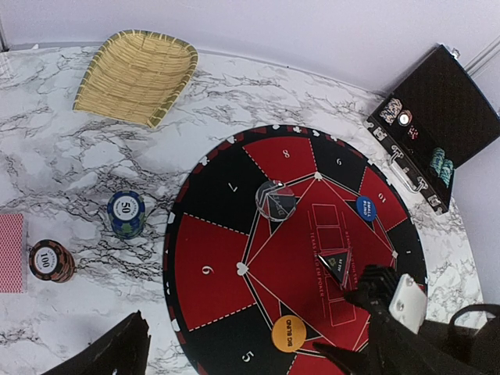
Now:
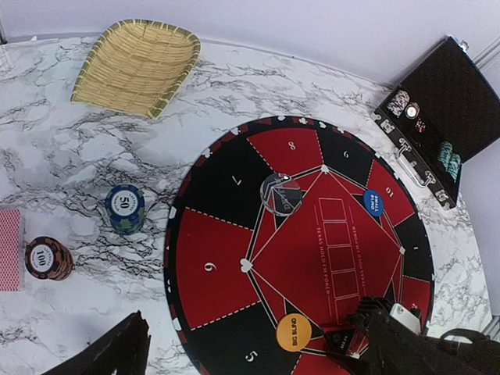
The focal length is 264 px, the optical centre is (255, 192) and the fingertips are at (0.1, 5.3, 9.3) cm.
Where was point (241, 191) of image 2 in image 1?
[236, 197]
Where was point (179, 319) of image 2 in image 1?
[177, 320]
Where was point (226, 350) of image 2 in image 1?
[224, 350]
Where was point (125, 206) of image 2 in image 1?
[127, 211]
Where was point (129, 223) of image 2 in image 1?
[130, 228]
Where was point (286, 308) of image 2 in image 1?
[281, 310]
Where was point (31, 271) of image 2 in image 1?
[35, 273]
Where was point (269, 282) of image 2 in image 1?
[264, 285]
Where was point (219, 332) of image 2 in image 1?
[217, 333]
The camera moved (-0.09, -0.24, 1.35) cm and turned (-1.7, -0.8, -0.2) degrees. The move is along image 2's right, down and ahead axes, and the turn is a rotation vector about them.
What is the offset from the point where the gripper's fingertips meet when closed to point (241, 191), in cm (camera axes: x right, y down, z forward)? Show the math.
Same point in image 1: (236, 197)
Lens distortion: small
With the camera's turn undone = (236, 197) rotated by (1.7, 0.8, 0.2) degrees = (240, 189)
Parallax in y = 189 − 191 = -2 px, too small to triangulate
Depth ≈ 34.3 cm
Right of the camera = (x − centre x) × depth / focal length = (241 − 255) × 34.3 / 264 = -1.8 cm
Down from the camera = (y − centre y) × depth / focal length = (191 − 192) × 34.3 / 264 = -0.1 cm
From the fingertips = (right, down, depth) − fingertips = (-1.8, -0.1, 34.3) − (0.1, 5.3, 9.3) = (-1.9, -5.4, 25.0) cm
Between the fingers? no
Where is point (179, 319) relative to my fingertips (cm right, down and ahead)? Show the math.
Same point in image 1: (177, 320)
Lens distortion: too large to triangulate
Depth ≈ 25.4 cm
Right of the camera ≈ -8.1 cm
Down from the camera ≈ 13.7 cm
From the fingertips = (right, down, depth) − fingertips = (-8.1, 13.7, 25.4) − (0.1, 5.3, 9.3) = (-8.2, 8.4, 16.1) cm
Between the fingers? no
